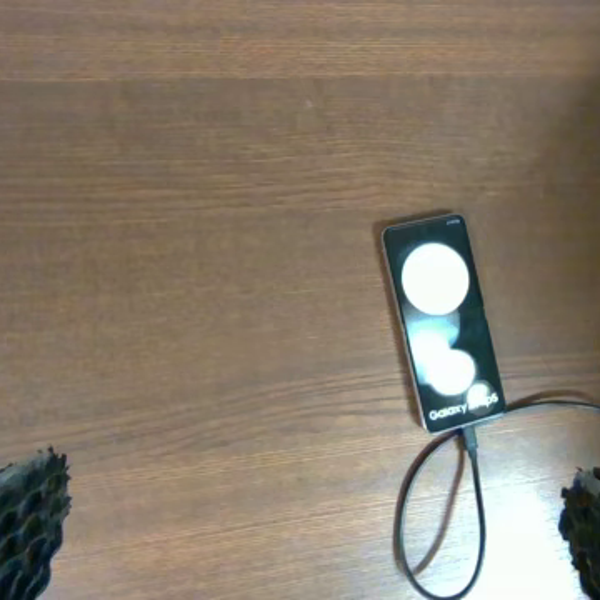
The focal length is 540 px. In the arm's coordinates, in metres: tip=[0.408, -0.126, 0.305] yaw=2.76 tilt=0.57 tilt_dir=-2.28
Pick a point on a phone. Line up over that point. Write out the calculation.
Phone: at (424, 244)
Spot straight below the gripper: (240, 377)
Gap right in the image ≈ 0.140 m
Gap up in the image ≈ 0.106 m
Image right, in the arm's axes = (cos(yaw), sin(yaw)) = (cos(2.76), sin(2.76)) = (-0.928, 0.372)
Image up, in the arm's axes = (-sin(yaw), cos(yaw)) = (-0.372, -0.928)
Move = gap right * image right + gap up * image up = 0.140 * (-0.928, 0.372) + 0.106 * (-0.372, -0.928) = (-0.169, -0.046) m
Target = tip + move = (0.408, -0.126) + (-0.169, -0.046) = (0.239, -0.172) m
Distance to move = sqrt((-0.169)^2 + (-0.046)^2) = 0.175 m
Lined up to begin with (within 0.02 m)? 0.175 >= 0.02, so no
